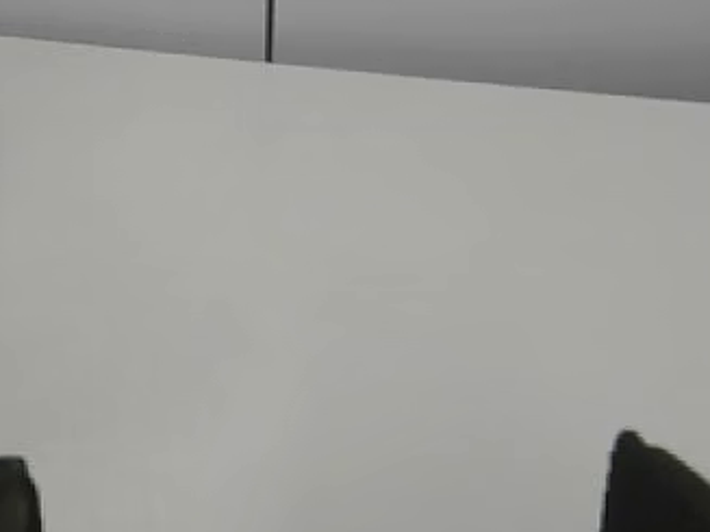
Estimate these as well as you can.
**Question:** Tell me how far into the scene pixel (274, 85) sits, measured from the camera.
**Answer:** About 600 millimeters

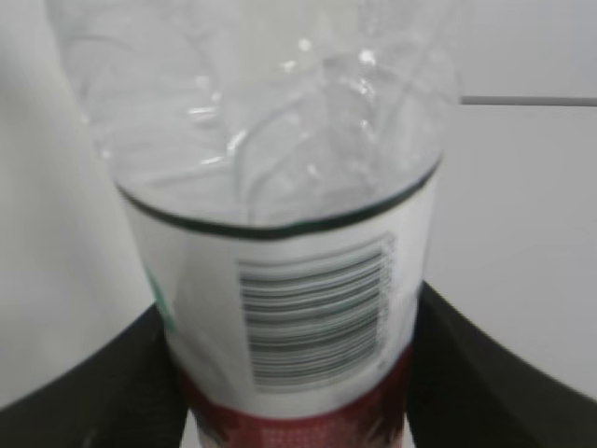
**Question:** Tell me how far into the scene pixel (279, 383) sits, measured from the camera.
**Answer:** About 69 millimeters

